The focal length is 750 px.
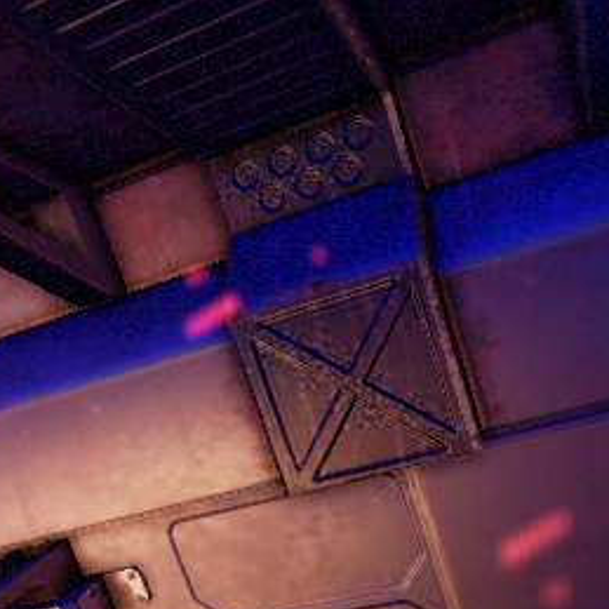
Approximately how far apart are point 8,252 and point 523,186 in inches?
40.0

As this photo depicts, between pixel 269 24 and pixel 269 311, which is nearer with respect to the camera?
pixel 269 24

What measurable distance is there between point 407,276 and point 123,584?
1.04 metres

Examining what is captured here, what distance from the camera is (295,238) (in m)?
1.55

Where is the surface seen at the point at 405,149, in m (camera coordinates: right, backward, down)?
(0.21, -1.53, -0.29)

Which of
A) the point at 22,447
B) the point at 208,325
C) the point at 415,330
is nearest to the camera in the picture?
the point at 415,330

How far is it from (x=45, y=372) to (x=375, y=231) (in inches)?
33.8

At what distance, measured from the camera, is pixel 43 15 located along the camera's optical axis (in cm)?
112

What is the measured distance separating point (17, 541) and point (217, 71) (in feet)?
4.03

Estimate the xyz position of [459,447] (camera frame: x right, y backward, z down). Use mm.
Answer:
(299, -1388, 277)

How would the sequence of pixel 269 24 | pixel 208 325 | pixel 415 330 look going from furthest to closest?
1. pixel 208 325
2. pixel 415 330
3. pixel 269 24

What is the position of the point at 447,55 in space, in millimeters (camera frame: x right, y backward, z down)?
(291, -1559, -479)

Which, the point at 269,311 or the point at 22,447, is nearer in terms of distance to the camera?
the point at 269,311

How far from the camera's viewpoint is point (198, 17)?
119cm

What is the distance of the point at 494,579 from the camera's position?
152 cm

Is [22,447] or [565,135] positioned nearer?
[565,135]

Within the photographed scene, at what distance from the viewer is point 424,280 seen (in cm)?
137

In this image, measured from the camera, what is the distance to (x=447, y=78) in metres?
1.56

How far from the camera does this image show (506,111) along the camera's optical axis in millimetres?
1540

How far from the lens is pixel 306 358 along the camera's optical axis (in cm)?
145

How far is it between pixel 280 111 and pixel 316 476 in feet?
2.32

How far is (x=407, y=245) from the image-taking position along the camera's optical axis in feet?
4.58

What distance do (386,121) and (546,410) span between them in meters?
0.65
